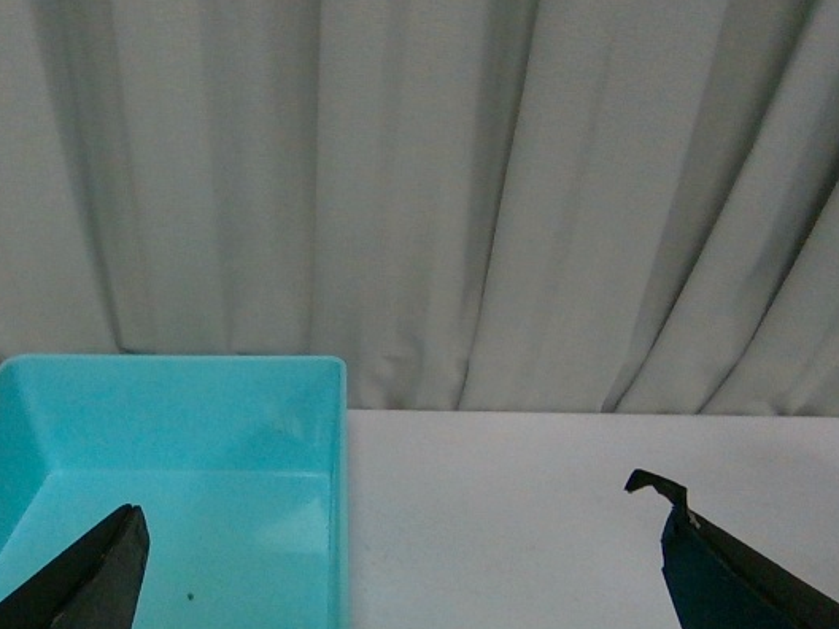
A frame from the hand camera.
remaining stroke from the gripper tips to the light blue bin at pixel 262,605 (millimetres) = 190
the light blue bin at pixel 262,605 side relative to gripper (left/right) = left
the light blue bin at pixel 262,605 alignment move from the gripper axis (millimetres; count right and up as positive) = (-53, -249)
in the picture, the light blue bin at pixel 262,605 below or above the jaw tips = below
